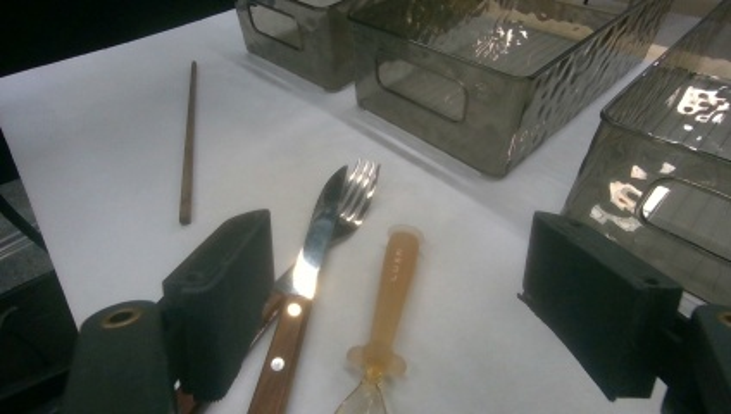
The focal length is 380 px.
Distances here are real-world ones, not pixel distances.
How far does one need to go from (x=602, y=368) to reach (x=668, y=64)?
24.3 cm

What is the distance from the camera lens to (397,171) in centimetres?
27.2

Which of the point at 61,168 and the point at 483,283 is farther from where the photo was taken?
the point at 61,168

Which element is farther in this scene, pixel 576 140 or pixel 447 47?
pixel 447 47

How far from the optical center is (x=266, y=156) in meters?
0.293

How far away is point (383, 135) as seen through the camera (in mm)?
303

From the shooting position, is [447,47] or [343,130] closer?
[343,130]

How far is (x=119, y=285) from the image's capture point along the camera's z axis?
0.714ft

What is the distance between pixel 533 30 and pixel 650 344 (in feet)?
1.460

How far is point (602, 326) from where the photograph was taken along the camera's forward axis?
0.074 metres

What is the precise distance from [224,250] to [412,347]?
13.3 cm

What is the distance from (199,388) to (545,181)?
0.249 m

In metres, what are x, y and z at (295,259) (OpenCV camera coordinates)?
(-0.041, 0.031, 0.224)

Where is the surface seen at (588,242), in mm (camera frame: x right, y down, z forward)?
(49, 7, 81)

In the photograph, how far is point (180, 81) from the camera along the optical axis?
38.4 cm

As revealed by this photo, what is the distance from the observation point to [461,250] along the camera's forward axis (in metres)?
0.221

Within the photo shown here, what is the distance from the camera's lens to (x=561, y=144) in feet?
0.931

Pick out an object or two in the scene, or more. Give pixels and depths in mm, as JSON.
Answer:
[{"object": "amber-handled spoon", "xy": [388, 292], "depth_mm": 192}, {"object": "knife", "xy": [297, 292], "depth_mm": 201}, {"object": "fork", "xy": [356, 195], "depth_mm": 252}]
